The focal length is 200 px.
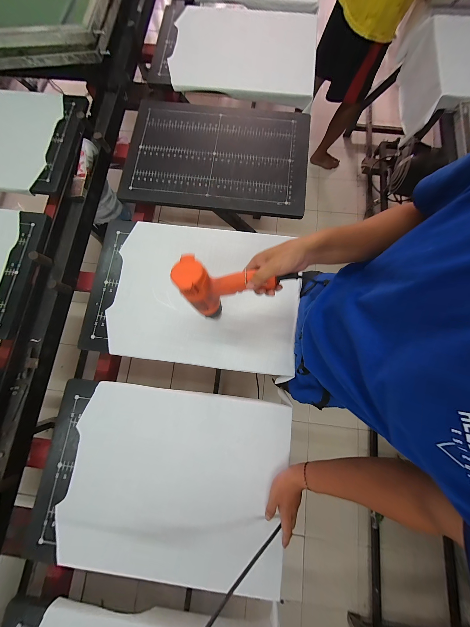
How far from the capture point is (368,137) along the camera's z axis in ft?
5.83

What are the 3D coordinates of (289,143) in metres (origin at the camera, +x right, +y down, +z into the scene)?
(0.189, -0.592, 0.703)

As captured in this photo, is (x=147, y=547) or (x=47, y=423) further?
(x=47, y=423)

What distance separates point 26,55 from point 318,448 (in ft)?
7.39

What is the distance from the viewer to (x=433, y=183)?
11.30 inches

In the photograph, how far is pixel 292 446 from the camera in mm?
1198

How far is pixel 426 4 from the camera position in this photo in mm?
801

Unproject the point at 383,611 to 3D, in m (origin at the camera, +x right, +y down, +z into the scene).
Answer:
(0.880, 1.764, 1.199)

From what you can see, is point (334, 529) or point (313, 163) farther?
point (313, 163)

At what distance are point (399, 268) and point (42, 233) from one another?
0.90 metres

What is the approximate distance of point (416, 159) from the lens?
120.2 centimetres

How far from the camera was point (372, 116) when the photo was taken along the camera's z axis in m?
1.72

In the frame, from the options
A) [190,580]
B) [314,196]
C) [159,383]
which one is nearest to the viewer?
[190,580]

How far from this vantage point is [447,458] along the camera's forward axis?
6.84 inches

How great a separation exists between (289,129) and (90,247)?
5.296ft

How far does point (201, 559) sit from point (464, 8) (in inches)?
82.31

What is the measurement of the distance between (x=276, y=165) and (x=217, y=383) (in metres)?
1.14

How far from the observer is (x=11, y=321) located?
1.873 feet

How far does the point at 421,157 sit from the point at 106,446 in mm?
2023

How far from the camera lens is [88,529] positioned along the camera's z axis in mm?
483

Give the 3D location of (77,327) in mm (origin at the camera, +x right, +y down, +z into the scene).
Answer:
(-1185, 108, 1521)

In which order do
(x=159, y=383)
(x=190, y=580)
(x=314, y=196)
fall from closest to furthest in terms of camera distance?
(x=190, y=580), (x=159, y=383), (x=314, y=196)

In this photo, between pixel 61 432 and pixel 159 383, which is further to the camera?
pixel 159 383
